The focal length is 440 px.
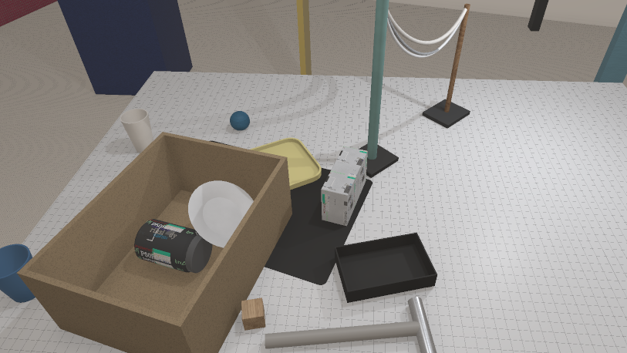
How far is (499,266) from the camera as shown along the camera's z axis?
0.897m

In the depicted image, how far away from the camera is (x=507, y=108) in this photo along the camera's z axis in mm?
1328

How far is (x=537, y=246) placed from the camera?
0.932 m

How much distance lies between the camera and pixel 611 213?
995 millimetres

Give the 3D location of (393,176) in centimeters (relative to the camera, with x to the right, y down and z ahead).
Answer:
(20.4, -0.1, 111.4)

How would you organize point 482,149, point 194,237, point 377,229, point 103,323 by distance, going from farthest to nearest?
1. point 482,149
2. point 377,229
3. point 194,237
4. point 103,323

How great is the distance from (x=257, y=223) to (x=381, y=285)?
26.1 centimetres

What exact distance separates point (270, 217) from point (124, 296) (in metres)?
0.319

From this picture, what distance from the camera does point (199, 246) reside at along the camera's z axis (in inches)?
34.32

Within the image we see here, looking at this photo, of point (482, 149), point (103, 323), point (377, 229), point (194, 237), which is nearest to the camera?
point (103, 323)

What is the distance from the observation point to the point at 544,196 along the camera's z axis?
1.043 meters

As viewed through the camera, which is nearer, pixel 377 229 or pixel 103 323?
pixel 103 323

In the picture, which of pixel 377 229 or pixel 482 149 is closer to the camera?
pixel 377 229

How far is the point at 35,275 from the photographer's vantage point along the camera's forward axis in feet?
2.336

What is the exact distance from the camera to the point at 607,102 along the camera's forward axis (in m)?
1.337

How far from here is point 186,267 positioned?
871 mm

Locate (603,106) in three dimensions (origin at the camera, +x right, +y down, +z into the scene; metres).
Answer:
(0.883, -0.212, 1.319)

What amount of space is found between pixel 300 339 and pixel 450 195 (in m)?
0.512

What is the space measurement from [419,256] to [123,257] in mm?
621

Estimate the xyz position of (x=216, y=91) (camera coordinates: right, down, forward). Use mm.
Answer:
(-318, -279, 1453)

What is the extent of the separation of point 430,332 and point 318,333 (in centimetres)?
19.8

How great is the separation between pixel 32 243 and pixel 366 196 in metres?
0.755

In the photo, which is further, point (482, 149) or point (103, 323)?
point (482, 149)
